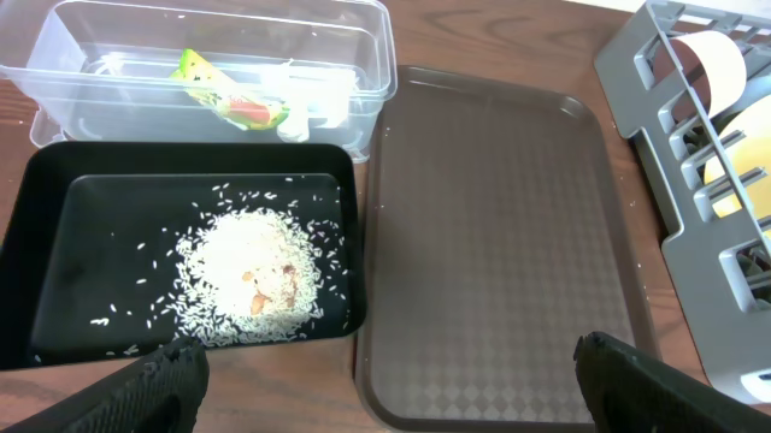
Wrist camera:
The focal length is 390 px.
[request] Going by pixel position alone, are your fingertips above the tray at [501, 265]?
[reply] No.
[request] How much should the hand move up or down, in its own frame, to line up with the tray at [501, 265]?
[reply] Shift 6.0 in down.
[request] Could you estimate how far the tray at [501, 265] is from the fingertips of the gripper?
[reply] 13.1 in, roughly.
